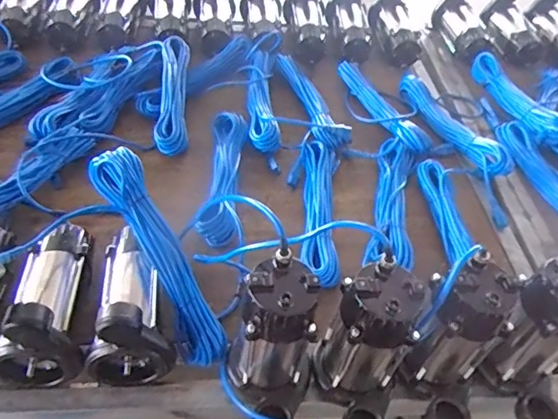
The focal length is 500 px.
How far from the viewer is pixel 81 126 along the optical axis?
0.994 metres

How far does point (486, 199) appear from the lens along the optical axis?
102.1 cm

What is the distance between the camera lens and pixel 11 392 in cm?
69.3

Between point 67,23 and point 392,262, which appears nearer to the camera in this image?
point 392,262

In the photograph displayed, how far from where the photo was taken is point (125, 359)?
0.703 meters

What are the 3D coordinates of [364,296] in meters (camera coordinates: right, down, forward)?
(0.102, 0.103, 0.610)

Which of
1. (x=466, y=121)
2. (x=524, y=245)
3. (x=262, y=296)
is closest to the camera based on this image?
(x=262, y=296)

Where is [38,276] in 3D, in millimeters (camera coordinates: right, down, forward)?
(-359, 99, 744)

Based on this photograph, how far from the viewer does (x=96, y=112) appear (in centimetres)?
103.3

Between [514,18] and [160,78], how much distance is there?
1.078 m

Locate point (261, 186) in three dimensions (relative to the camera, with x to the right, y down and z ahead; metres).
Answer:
(-0.036, -0.047, 1.015)

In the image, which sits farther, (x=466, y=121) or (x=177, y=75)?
(x=466, y=121)

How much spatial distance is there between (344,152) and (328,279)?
33.7 centimetres

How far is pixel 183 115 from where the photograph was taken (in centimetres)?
108.5

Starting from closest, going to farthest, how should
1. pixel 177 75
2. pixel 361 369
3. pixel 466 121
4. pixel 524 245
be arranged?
1. pixel 361 369
2. pixel 524 245
3. pixel 177 75
4. pixel 466 121

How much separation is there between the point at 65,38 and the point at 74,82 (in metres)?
0.217

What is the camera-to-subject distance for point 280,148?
3.453 ft

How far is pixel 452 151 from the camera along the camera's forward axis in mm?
1165

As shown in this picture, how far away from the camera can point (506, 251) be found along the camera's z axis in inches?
38.79

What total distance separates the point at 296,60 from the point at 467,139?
0.469 meters

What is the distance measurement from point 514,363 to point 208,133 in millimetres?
716

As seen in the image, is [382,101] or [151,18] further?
[151,18]

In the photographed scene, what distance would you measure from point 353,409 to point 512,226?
0.530 metres
